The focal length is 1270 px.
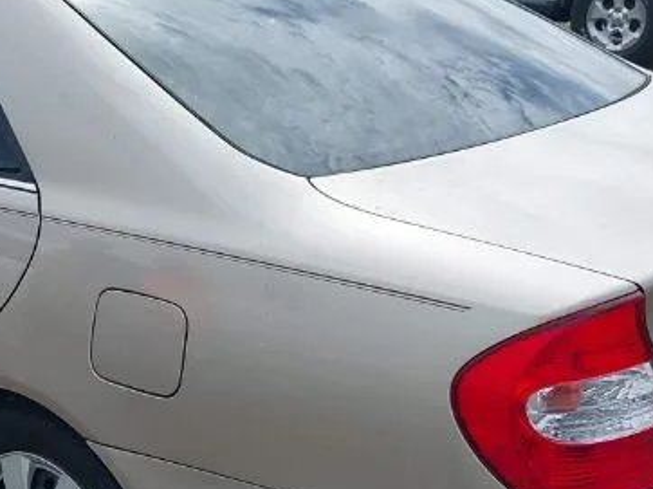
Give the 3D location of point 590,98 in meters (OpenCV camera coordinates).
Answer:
(0.56, -0.31, 2.85)

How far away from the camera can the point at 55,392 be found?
2.30 meters

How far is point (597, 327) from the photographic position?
190cm

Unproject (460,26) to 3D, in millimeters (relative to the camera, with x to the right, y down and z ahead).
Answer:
(304, -500, 3025)

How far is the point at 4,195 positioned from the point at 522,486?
44.9 inches

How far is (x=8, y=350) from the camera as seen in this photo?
93.4 inches

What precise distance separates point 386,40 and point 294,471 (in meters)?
1.13

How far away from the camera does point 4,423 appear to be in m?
2.48

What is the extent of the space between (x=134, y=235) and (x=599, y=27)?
9377 millimetres

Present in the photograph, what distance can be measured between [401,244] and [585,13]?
949cm

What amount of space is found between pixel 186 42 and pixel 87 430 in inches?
31.3

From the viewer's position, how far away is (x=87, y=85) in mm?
2387

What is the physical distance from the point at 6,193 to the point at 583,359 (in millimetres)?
1152

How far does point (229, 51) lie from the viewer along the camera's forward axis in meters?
2.55

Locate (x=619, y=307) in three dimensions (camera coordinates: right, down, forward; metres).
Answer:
(0.42, 0.09, 1.90)

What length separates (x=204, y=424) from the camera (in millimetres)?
2098

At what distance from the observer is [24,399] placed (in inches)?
96.0

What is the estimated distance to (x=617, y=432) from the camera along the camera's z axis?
6.39 ft
